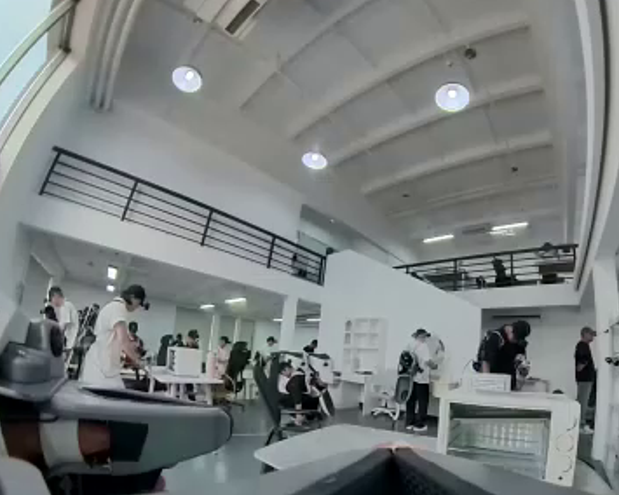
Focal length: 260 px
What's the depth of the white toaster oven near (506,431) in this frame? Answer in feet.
2.0
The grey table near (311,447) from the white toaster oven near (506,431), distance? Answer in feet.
2.5
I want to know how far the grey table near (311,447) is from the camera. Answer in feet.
2.8
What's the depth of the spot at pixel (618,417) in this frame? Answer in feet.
3.6
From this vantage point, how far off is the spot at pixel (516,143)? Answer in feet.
15.0
